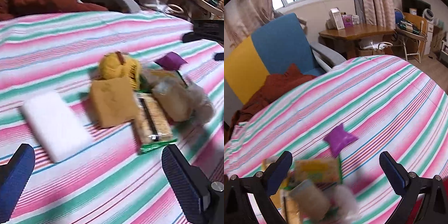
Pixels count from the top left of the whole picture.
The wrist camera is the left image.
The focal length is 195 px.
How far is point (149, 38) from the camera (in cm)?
50.5
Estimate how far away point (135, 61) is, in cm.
33.3
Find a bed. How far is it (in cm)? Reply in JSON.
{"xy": [70, 35], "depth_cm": 42.2}
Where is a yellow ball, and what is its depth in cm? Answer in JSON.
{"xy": [118, 63], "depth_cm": 32.2}
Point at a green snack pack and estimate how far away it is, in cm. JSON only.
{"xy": [152, 123], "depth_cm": 27.9}
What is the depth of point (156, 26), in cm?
57.5
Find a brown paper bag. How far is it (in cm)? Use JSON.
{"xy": [114, 101], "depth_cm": 28.2}
